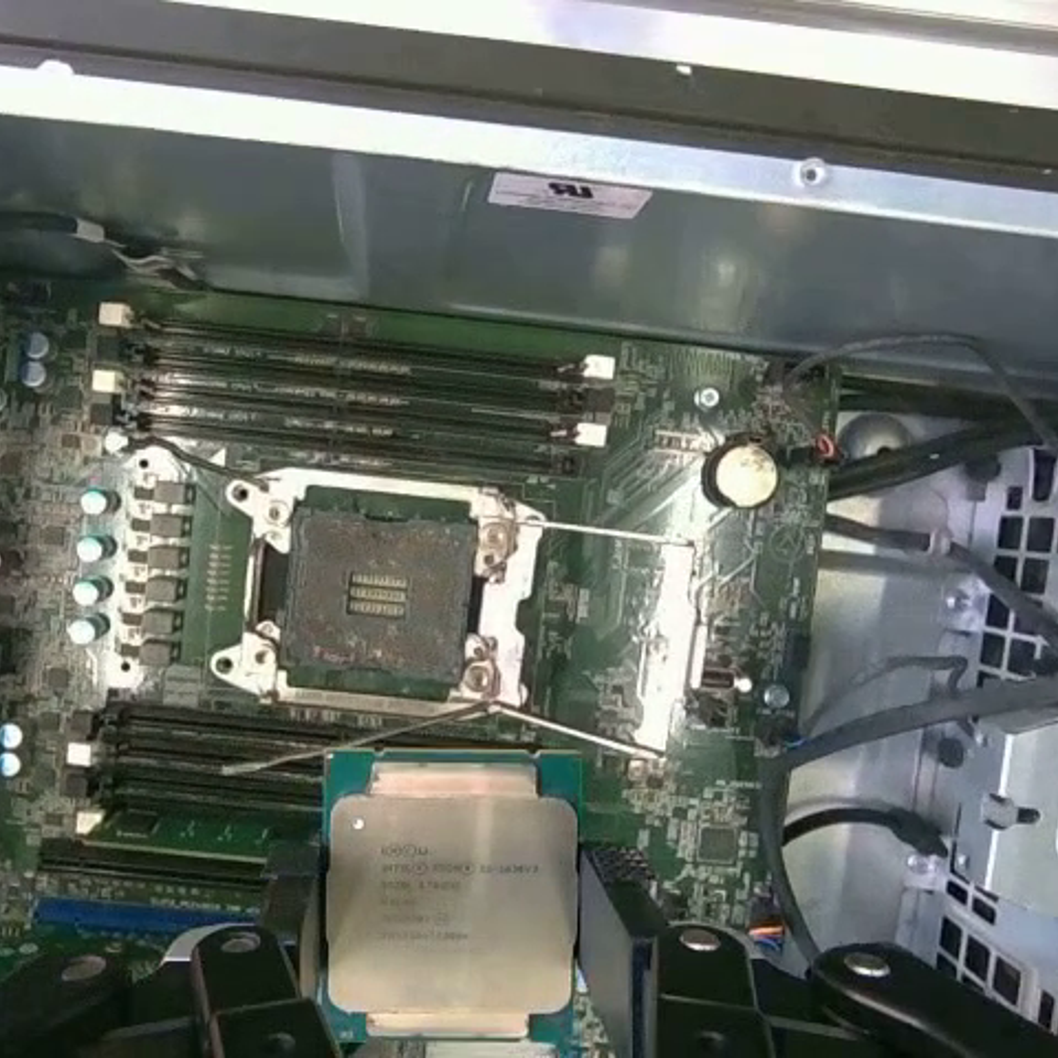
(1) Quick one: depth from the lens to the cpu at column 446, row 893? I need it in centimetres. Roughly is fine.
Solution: The depth is 15 cm.
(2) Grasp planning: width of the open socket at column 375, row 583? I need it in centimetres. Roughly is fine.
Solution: Looks like 9 cm.
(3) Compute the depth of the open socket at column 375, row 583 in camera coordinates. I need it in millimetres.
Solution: Looks like 283 mm.
